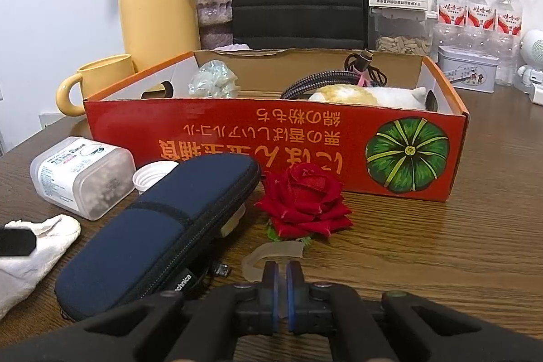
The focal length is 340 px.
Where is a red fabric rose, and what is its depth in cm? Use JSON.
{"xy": [303, 204], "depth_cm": 19.6}
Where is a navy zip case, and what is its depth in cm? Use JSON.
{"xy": [134, 259], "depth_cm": 14.1}
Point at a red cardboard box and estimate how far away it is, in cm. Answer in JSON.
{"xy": [381, 151], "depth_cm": 22.2}
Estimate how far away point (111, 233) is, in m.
0.154
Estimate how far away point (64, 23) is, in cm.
83.3
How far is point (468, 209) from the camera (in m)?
0.225
